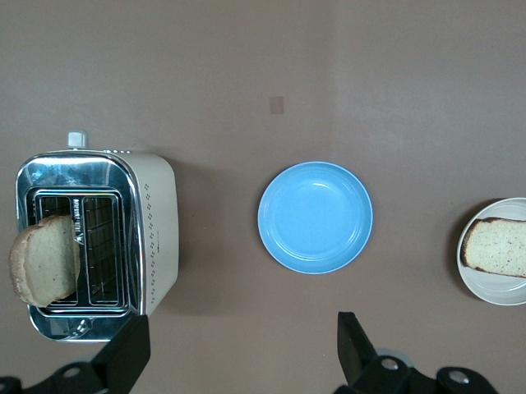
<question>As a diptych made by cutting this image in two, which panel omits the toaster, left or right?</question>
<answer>right</answer>
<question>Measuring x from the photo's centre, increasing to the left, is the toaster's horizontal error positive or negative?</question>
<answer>positive</answer>
